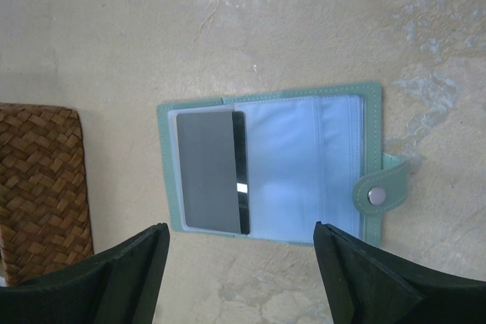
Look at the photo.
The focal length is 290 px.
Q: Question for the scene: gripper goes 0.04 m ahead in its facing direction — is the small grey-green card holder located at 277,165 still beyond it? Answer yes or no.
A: Yes.
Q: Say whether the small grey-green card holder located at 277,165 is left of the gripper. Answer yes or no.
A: No.
